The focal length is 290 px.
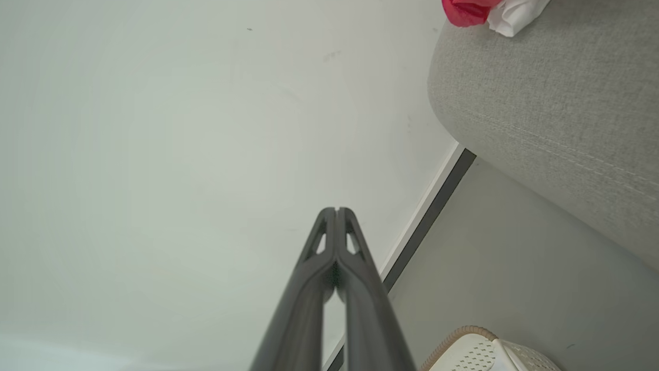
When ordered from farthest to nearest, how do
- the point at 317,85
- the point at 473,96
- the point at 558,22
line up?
the point at 317,85, the point at 473,96, the point at 558,22

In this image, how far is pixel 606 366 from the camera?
1.158 feet

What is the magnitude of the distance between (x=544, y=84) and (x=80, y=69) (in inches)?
29.23

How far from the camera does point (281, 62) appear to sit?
23.24 inches

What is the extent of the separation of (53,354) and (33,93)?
2.686 ft

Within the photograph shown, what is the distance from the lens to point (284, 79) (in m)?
0.605

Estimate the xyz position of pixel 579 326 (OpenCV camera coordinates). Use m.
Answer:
(0.383, 0.215, 0.400)

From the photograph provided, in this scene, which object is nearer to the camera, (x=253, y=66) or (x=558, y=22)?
(x=558, y=22)

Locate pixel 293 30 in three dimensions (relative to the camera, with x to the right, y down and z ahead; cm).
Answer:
(-7.2, -30.1, 56.9)

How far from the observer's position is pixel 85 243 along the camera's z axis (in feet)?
2.328

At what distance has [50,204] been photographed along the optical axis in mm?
657

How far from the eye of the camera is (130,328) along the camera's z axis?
84.4 cm

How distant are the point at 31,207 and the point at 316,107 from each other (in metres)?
0.700

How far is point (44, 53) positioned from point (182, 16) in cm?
27.1

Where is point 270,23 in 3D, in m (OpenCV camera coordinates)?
(-0.114, -0.309, 0.560)

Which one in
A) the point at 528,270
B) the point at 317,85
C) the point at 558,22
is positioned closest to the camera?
the point at 558,22

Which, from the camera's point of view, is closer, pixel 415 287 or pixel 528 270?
pixel 528 270

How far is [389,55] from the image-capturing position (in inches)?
23.85

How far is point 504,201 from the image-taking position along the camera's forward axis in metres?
0.611

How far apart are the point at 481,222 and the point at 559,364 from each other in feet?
1.025

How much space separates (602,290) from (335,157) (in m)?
0.542

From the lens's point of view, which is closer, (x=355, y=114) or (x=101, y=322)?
(x=355, y=114)

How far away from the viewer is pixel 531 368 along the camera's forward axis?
34.0 centimetres
